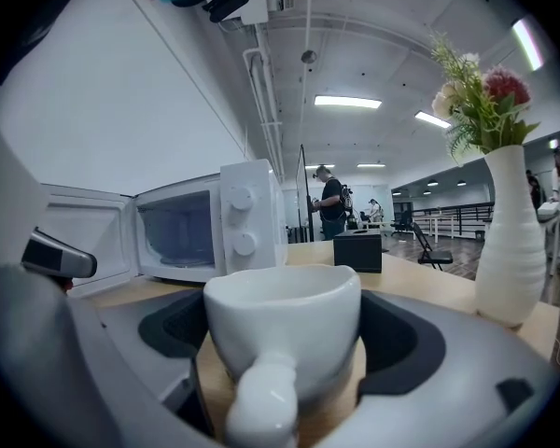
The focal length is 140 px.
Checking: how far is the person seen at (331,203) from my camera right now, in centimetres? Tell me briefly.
Maybe 186.1 cm.
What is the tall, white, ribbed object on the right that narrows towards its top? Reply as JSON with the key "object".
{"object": "vase"}
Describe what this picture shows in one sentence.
A gripper is around a white cup on a wooden table with an open microwave, a black box and a vase of flowers, in a large bright room with people in the background.
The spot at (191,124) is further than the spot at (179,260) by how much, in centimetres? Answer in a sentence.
The spot at (191,124) sits 56.0 cm further back.
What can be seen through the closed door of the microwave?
The microwave's door is not closed; it is open.
